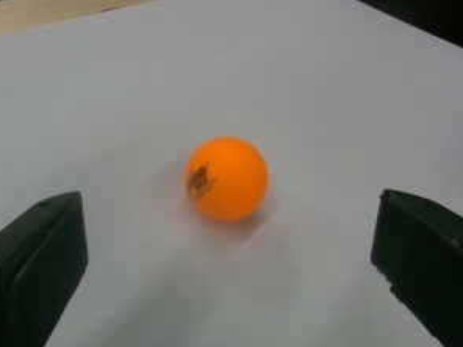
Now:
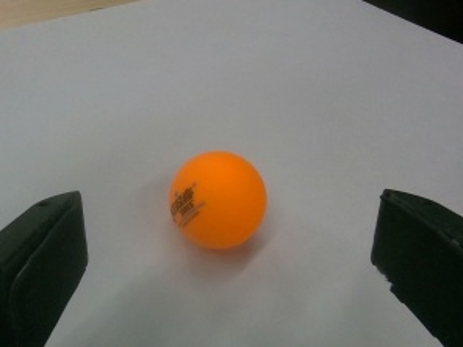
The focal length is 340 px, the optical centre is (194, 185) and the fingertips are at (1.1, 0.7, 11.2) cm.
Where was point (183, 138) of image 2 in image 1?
[194, 127]
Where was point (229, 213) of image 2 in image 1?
[237, 187]
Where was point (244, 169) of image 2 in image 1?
[250, 152]
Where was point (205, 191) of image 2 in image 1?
[217, 169]
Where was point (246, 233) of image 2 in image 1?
[251, 206]
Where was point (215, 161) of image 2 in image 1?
[224, 144]
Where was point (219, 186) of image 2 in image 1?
[229, 165]
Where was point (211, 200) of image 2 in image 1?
[222, 177]
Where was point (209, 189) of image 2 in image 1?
[220, 167]
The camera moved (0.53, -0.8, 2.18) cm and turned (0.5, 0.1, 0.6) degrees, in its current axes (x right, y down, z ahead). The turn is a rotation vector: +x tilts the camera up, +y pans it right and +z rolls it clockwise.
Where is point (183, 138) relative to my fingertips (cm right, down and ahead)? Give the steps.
Match in image 1: (194, 127)
Lens distortion: small
Without the rotation = (194, 127) rotated by (-0.5, -0.1, -0.6) degrees = (193, 130)
Parallax in x = 193 − 183 = 10 px
Pixels from centre = 193 − 194 = -1 px
Depth = (focal length × move right − pixels from centre × move ahead) ÷ parallax = (340 × 0.53 − (-1) × 2.18) ÷ 10 = (180.2 − (-2.18)) ÷ 10 = 182.38 ÷ 10 = 18.2 cm
Right of the camera = (x − centre x) × depth ÷ focal length = (183 − 194) × 18.2 ÷ 340 = -0.6 cm
Down from the camera = (y − centre y) × depth ÷ focal length = (138 − 185) × 18.2 ÷ 340 = -2.5 cm
Offset = (right, down, depth) − fingertips = (-0.6, -2.5, 18.2) − (1.1, 0.7, 11.2) = (-1.7, -3.2, 7.0) cm
Between the fingers? no
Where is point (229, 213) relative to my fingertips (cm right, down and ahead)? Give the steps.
Match in image 1: (237, 187)
Lens distortion: small
Without the rotation = (237, 187) rotated by (-0.5, -0.1, -0.6) degrees = (236, 190)
Parallax in y = 190 − 213 = -23 px
Pixels from centre = 190 − 185 = 5 px
Depth = (focal length × move down − pixels from centre × move ahead) ÷ parallax = (340 × (-0.8) − 5 × 2.18) ÷ (-23) = (-272 − 10.9) ÷ (-23) = -282.9 ÷ (-23) = 12.3 cm
Right of the camera = (x − centre x) × depth ÷ focal length = (229 − 194) × 12.3 ÷ 340 = 1.3 cm
Down from the camera = (y − centre y) × depth ÷ focal length = (213 − 185) × 12.3 ÷ 340 = 1.0 cm
Offset = (right, down, depth) − fingertips = (1.3, 1.0, 12.3) − (1.1, 0.7, 11.2) = (0.2, 0.3, 1.1) cm
Between the fingers? maybe
